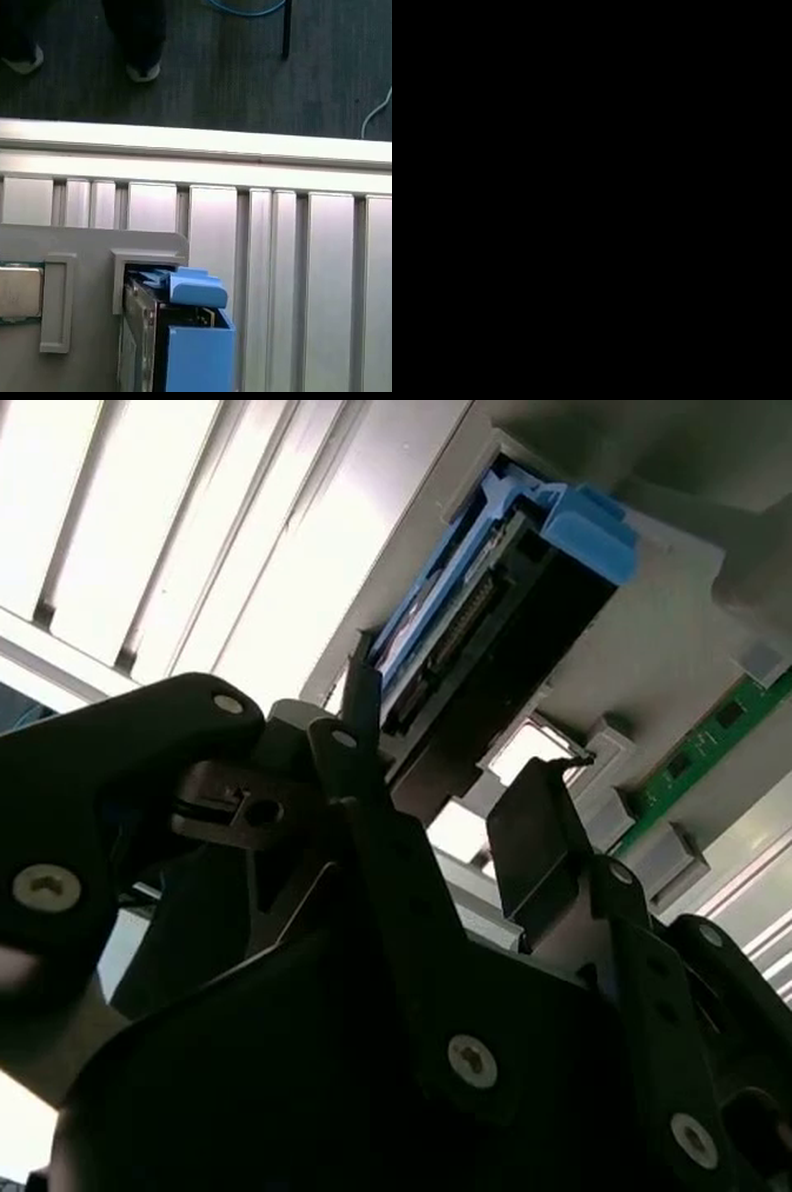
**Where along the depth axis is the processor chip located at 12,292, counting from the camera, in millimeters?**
Approx. 258 mm.

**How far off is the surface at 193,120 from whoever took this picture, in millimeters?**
Approx. 1122 mm.

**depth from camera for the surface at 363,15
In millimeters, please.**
Approx. 1250 mm.

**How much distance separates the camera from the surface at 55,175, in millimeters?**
Approx. 286 mm.

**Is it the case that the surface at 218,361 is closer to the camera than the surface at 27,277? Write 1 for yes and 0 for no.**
1

